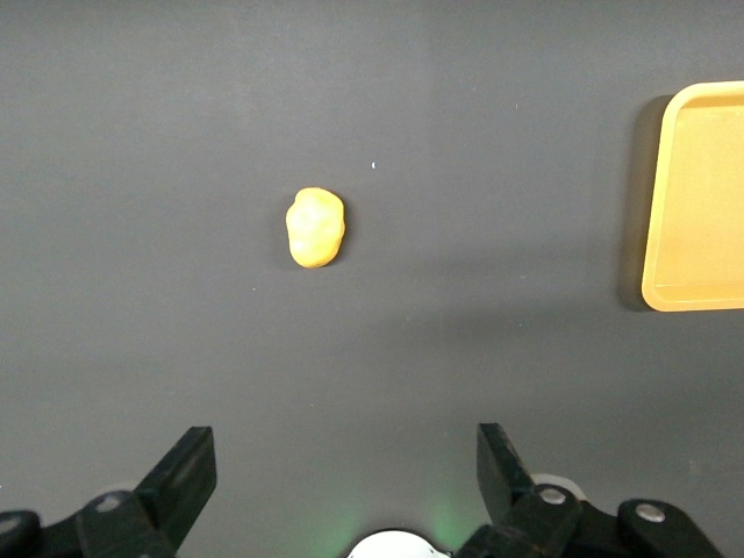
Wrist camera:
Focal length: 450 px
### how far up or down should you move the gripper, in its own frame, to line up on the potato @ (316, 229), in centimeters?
9.3 up

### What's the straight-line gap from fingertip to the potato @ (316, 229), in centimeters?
37.0

